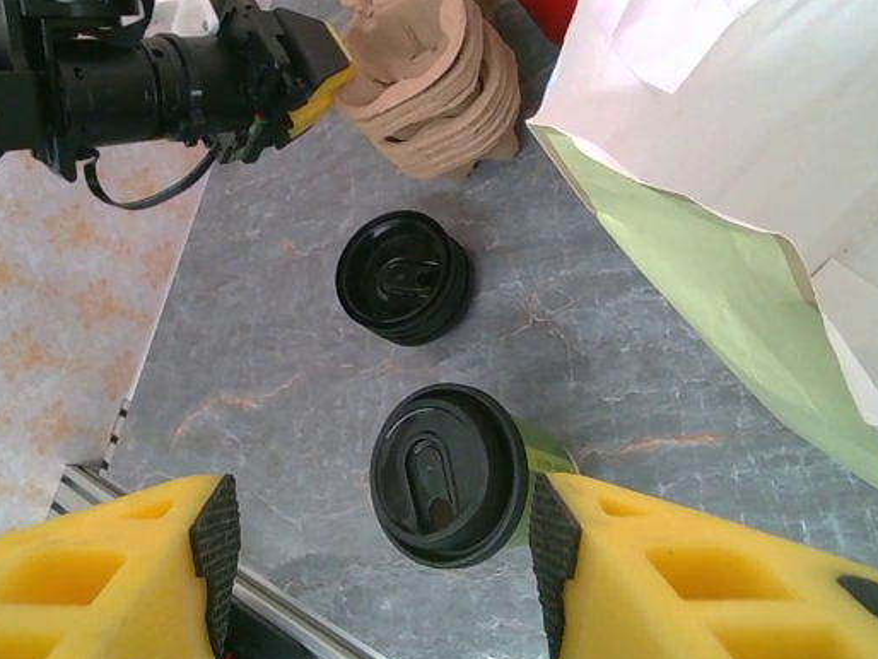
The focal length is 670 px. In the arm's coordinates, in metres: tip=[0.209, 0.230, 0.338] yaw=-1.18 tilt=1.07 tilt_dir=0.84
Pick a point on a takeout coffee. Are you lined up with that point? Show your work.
Takeout coffee: at (448, 475)
Going straight down, the gripper lands at: (803, 552)
Offset right in the picture: about -0.122 m
Offset up in the picture: about 0.035 m
Picture right, in the arm's axes = (cos(yaw), sin(yaw)) = (cos(-1.18), sin(-1.18)) = (0.381, -0.925)
Picture up, in the arm's axes = (-sin(yaw), cos(yaw)) = (0.925, 0.381)
Move = offset right * picture right + offset up * picture up = -0.122 * (0.381, -0.925) + 0.035 * (0.925, 0.381) = (-0.014, 0.126) m
Target = tip + move = (0.209, 0.230) + (-0.014, 0.126) = (0.195, 0.356) m
Length of the move = sqrt((-0.014)^2 + 0.126^2) = 0.127 m
Lined up (within 0.02 m)? 0.127 >= 0.02, so no
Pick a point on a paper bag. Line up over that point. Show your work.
Paper bag: at (733, 139)
Going straight down, the gripper lands at: (803, 552)
Offset right in the picture: about 0.039 m (as if seen from straight overhead; perspective puts the point's pixel left of the landing spot)
Offset up in the picture: about 0.128 m
Picture right, in the arm's axes = (cos(yaw), sin(yaw)) = (cos(-1.18), sin(-1.18)) = (0.381, -0.925)
Picture up, in the arm's axes = (-sin(yaw), cos(yaw)) = (0.925, 0.381)
Move = offset right * picture right + offset up * picture up = 0.039 * (0.381, -0.925) + 0.128 * (0.925, 0.381) = (0.133, 0.013) m
Target = tip + move = (0.209, 0.230) + (0.133, 0.013) = (0.342, 0.243) m
Length of the move = sqrt(0.133^2 + 0.013^2) = 0.134 m
Already lined up (within 0.02 m)? 0.134 >= 0.02, so no
